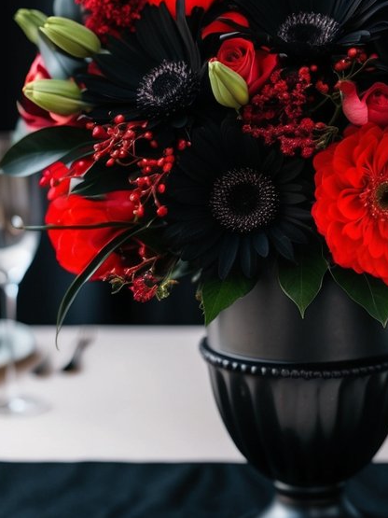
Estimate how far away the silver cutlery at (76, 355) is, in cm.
137.1
